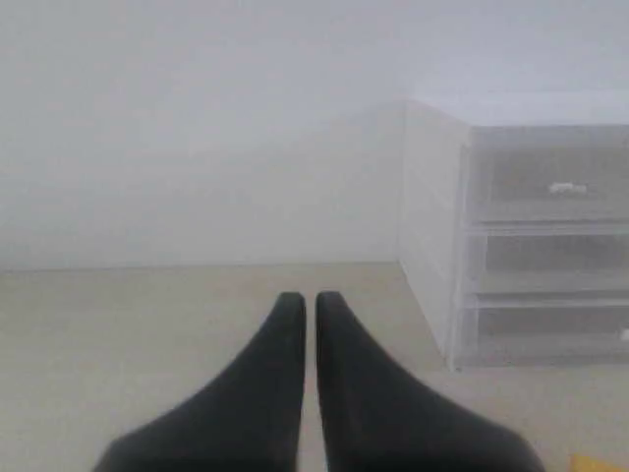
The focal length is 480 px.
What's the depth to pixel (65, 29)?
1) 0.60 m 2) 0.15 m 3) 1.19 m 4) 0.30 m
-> 1
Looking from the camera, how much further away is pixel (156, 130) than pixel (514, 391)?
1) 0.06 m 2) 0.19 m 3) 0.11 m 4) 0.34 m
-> 2
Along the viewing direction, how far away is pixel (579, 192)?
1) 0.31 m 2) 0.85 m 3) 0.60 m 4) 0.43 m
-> 4
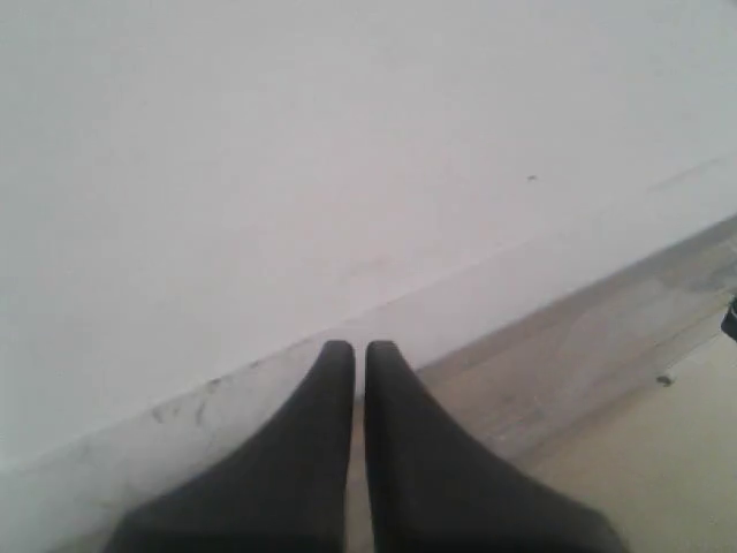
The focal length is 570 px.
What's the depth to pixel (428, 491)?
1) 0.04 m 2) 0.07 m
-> 2
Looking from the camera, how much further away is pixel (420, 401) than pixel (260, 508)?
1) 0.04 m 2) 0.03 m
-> 2
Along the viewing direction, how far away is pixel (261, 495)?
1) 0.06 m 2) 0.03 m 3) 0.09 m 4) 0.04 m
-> 1
